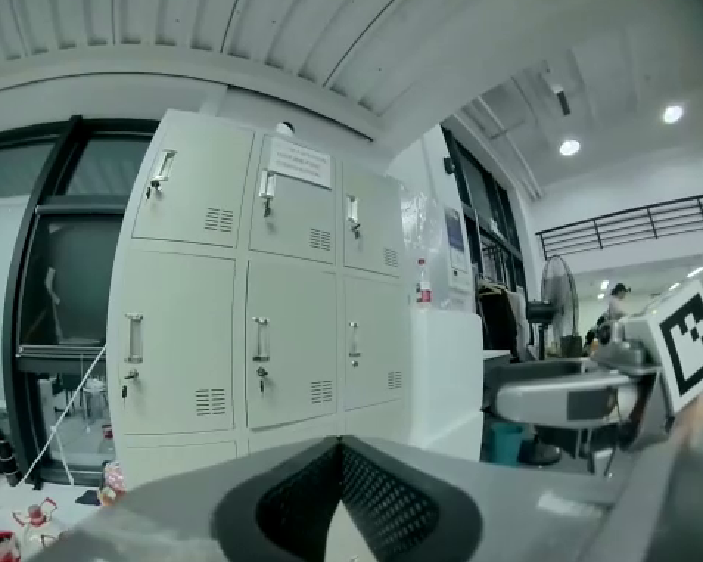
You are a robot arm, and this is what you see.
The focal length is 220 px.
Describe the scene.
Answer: A bank of pale metal compartments with handles and keys stands in a white room with a ribbed ceiling. Dark-framed glass is on the left, while a fan, a railing and ceiling lights are on the right. Gripper parts fill the bottom of the view, and some red and white items lie on the floor at the lower left.
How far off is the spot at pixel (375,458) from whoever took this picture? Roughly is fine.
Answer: 8 cm
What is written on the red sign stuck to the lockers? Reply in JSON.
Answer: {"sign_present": true, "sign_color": "white", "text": null, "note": "The sign on the lockers is white, not red, and its text is too blurry to read."}
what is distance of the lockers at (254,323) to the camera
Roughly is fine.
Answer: 50 cm
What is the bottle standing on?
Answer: The bottle is standing on a white block-like object beside the lockers.
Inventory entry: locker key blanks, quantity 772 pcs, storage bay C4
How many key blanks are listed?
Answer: 772 pcs
